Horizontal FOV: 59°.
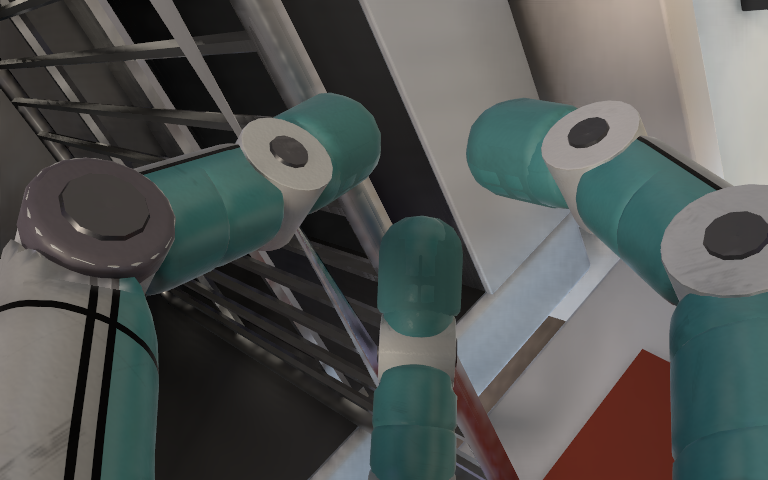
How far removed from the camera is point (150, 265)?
0.071 meters

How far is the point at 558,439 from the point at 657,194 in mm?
169

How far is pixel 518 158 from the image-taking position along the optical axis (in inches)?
3.91

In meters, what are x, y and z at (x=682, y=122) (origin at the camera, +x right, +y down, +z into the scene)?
(0.108, -0.042, 0.247)

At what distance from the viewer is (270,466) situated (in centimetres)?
24.6

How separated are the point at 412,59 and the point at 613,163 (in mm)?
153

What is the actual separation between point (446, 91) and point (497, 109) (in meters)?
0.138

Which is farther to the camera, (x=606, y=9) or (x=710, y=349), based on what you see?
(x=606, y=9)

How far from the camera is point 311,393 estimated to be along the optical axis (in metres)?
0.264

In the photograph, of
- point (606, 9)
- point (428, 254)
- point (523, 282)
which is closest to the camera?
point (428, 254)

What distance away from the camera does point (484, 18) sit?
0.803ft

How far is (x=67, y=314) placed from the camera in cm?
6.1

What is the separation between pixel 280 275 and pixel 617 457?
0.399ft

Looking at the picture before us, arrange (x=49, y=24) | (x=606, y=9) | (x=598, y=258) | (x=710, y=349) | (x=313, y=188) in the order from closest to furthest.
(x=710, y=349)
(x=313, y=188)
(x=606, y=9)
(x=598, y=258)
(x=49, y=24)

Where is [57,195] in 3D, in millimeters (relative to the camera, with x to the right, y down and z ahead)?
(-33, -4, 69)

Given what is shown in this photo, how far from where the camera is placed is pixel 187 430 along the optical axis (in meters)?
0.283

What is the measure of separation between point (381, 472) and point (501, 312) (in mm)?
172

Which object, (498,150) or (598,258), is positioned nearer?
(498,150)

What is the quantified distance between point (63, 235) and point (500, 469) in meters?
0.137

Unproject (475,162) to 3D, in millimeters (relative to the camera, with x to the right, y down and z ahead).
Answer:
(14, -12, 107)

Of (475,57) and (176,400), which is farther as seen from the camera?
(176,400)

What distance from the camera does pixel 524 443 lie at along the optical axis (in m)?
0.230

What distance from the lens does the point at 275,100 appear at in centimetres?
29.8
